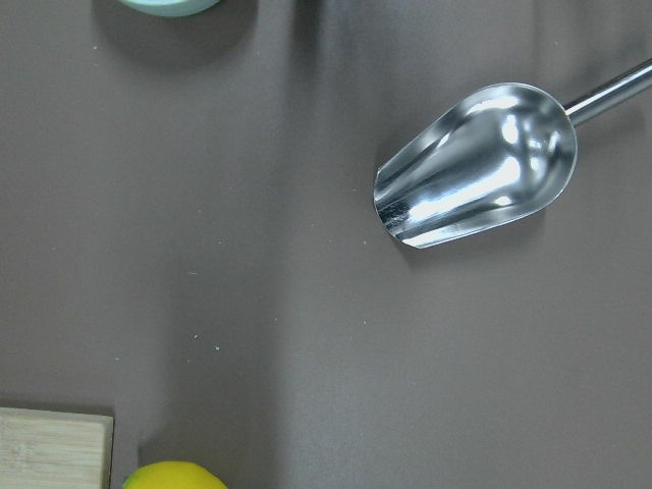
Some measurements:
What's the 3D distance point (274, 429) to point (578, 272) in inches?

10.7

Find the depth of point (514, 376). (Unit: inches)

14.7

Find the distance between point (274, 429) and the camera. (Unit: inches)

14.7

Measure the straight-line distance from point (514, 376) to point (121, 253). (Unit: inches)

12.9

